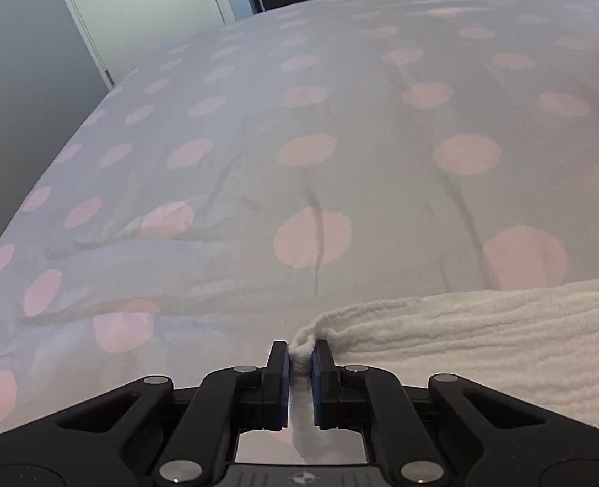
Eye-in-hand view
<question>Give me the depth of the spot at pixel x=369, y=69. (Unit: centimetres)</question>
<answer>59.7</answer>
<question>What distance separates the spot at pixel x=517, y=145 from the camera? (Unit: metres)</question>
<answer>0.380</answer>
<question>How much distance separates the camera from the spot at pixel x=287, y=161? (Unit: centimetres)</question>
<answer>45.9</answer>
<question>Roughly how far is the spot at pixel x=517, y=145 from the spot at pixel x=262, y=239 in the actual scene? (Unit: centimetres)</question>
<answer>28.1</answer>
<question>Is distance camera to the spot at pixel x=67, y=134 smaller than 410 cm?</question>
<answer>yes</answer>
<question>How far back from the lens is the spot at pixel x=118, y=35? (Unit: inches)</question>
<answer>78.7</answer>
